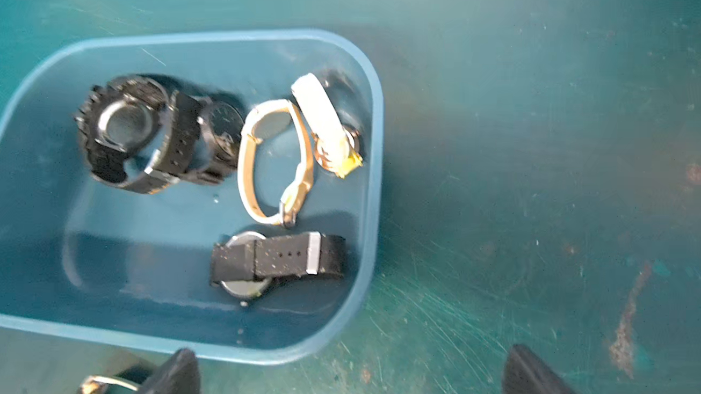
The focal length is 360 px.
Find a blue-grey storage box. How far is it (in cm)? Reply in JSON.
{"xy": [79, 260], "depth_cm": 25.9}
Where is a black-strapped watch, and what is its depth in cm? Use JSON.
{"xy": [254, 260], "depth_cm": 22.3}
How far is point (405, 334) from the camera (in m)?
0.212
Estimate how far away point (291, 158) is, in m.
0.258
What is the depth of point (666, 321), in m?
0.193
